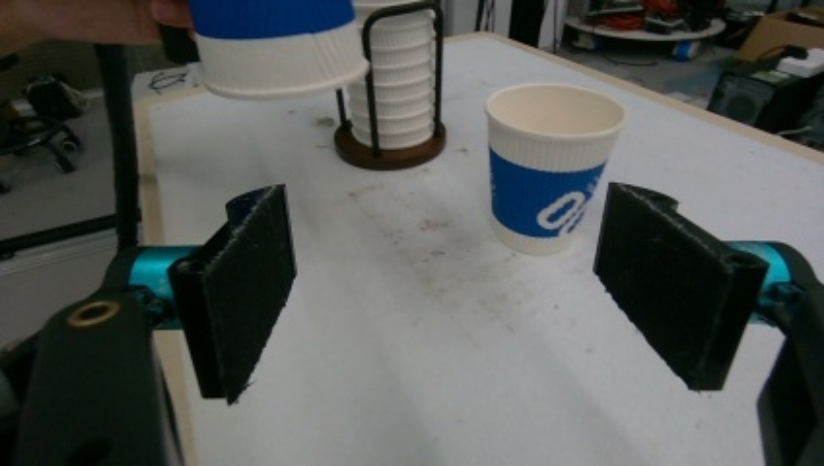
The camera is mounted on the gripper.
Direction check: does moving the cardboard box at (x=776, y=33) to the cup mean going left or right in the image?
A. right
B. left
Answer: B
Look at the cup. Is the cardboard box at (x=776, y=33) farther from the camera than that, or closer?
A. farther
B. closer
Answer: A
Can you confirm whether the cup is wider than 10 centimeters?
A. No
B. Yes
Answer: A
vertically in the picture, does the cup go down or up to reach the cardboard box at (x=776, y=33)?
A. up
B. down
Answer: A
